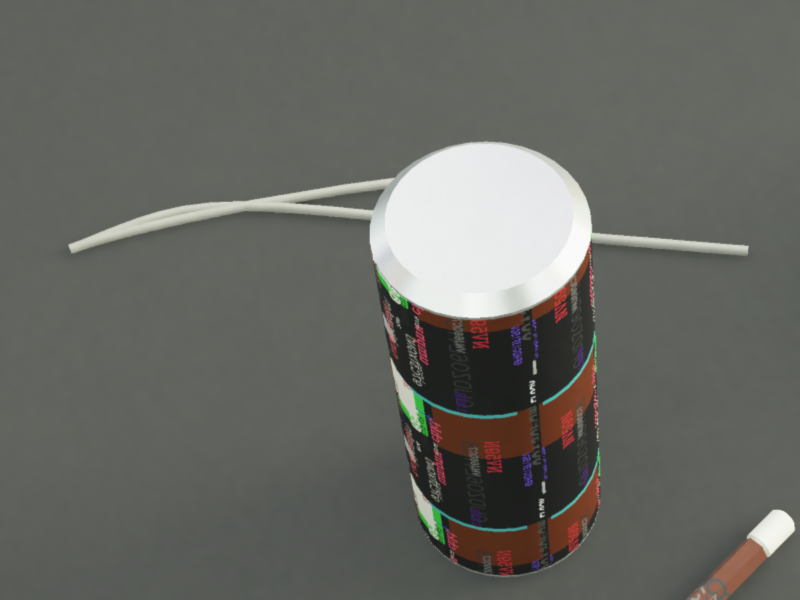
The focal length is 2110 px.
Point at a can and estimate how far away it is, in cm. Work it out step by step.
Position in the image: (493, 352)
Edge pixels: (391, 363), (595, 355)
Apparent size = √((595 - 391)² + (363 - 355)²) = 204 px
Physical size ≈ 5.2 cm
Depth = focal length · physical size / apparent size = 2110 · 5.2 / 204 = 53.8 cm
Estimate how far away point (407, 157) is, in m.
0.688
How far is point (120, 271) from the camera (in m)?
0.671
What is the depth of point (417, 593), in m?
0.594
